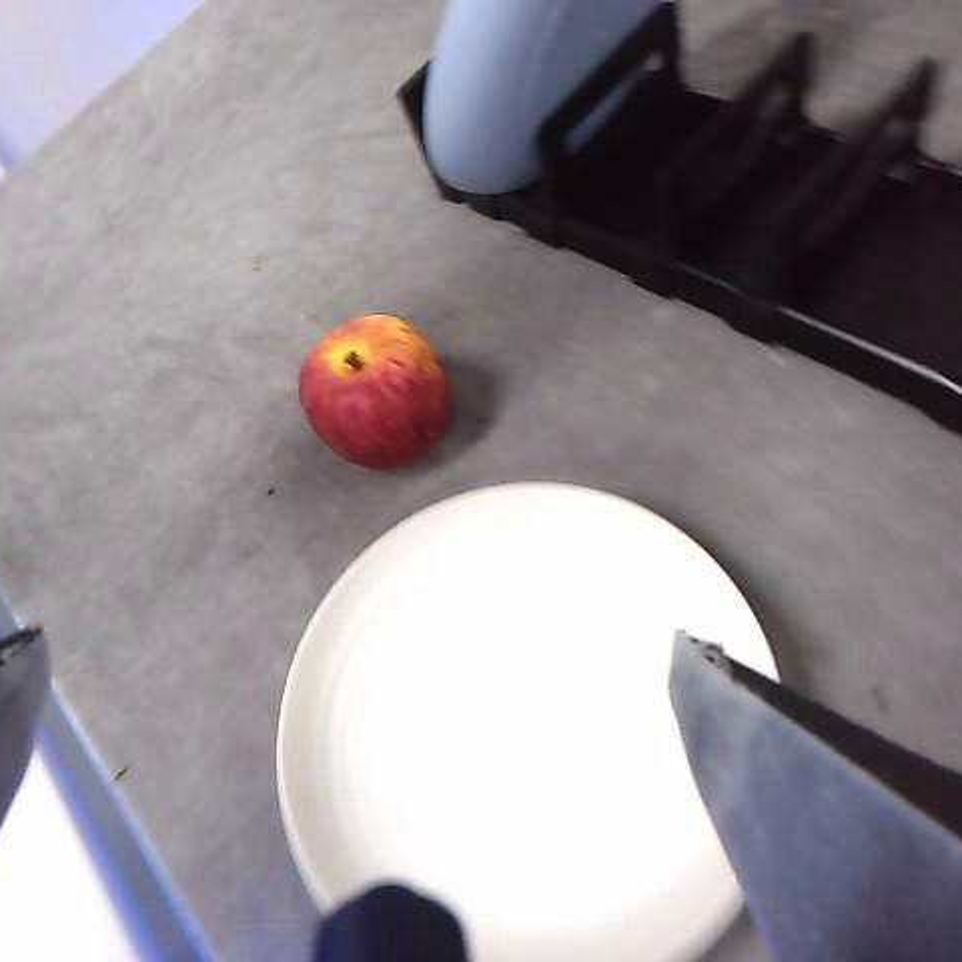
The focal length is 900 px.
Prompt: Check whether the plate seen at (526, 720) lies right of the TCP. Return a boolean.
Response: True

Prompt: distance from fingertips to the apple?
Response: Approximately 29.7 cm.

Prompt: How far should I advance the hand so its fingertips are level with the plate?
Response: Approximately 19.8 cm.

